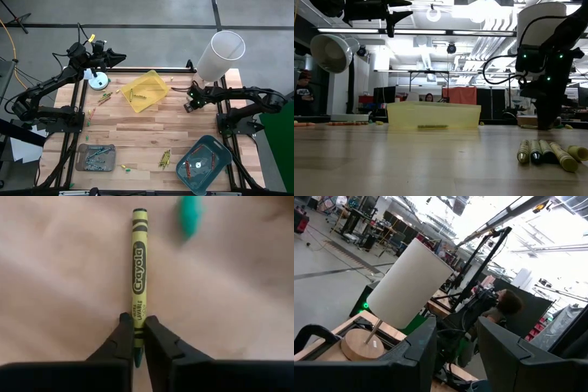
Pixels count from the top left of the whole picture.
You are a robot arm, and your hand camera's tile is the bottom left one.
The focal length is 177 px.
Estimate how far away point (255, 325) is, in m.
0.097
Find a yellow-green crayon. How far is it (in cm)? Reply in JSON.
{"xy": [138, 277], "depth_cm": 9.4}
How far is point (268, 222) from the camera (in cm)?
8.9
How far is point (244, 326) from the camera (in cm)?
9.7
